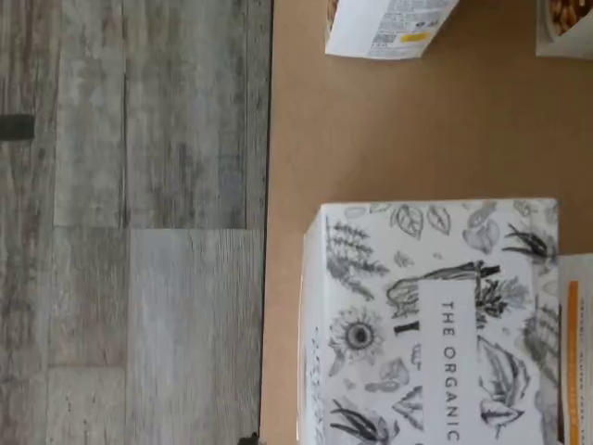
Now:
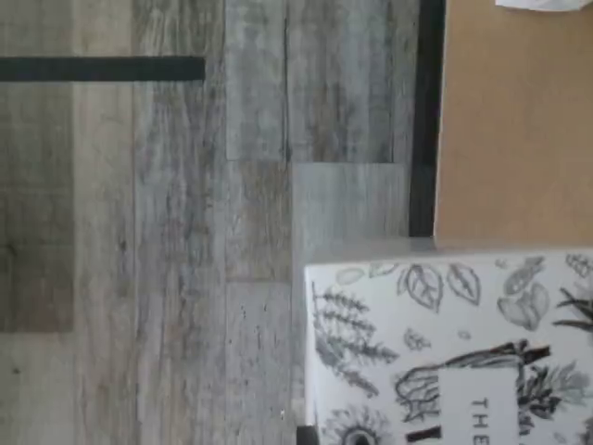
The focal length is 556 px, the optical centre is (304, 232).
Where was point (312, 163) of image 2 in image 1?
[154, 229]
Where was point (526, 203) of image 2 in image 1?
hidden
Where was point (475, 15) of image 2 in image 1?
[301, 63]
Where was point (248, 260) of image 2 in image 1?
[76, 341]
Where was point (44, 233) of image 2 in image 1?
out of view
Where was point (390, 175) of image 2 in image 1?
[244, 242]
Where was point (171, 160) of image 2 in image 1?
out of view
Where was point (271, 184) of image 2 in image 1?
[105, 253]
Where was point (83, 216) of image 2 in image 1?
out of view
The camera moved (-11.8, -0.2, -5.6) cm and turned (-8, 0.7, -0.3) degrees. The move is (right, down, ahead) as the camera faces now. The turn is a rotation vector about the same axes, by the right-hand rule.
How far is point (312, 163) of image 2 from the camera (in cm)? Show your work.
Match in image 1: (154, 229)
Lens distortion: small
Corrected for the turn = (154, 229) rotated by (8, -0.7, 0.3) degrees = (145, 150)
Parallax in x = 145 - 312 = -167 px
Pixels from centre = 145 - 304 = -159 px
Depth = (focal length * move right - pixels from centre * move ahead) / parallax = (556 * (-11.8) - (-159) * (-5.6)) / (-167) = (-6560.8 - 890.4) / (-167) = -7451.2 / (-167) = 44.6 cm
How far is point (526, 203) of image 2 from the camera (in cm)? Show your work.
Match in image 1: hidden, so can't triangulate
Depth ~ 38.4 cm
